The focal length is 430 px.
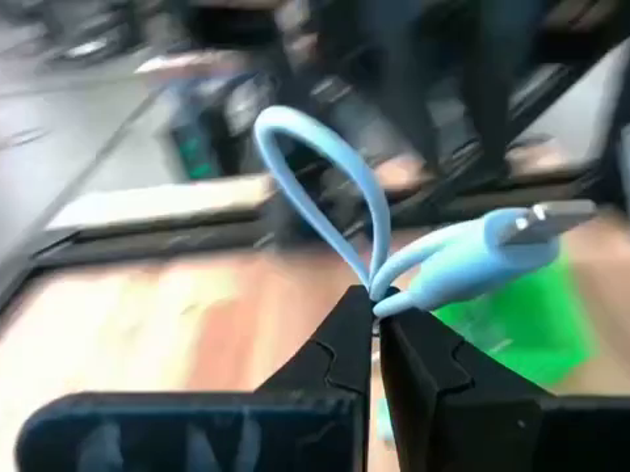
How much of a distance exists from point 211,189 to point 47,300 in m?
0.279

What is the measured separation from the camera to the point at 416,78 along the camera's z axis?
14.0cm

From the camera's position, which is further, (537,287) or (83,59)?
(83,59)

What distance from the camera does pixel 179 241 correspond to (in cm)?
58.1

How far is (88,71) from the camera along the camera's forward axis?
4348 mm

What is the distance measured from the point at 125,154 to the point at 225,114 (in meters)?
1.374

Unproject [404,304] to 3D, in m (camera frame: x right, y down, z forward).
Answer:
(0.020, 0.015, 0.092)

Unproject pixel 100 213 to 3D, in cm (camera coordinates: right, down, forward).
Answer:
(-34.0, -3.6, 69.4)

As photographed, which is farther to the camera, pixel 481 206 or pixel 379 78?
pixel 481 206

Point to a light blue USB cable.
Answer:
(442,264)

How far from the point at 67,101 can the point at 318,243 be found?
446.0cm

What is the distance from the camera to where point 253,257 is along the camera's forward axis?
556 mm

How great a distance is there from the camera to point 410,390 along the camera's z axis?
74mm

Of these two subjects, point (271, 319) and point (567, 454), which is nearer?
point (567, 454)

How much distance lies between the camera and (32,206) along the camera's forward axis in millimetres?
2580

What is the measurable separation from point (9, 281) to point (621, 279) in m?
0.721

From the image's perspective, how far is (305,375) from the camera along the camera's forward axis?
0.207ft

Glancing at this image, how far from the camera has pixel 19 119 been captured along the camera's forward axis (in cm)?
393.0
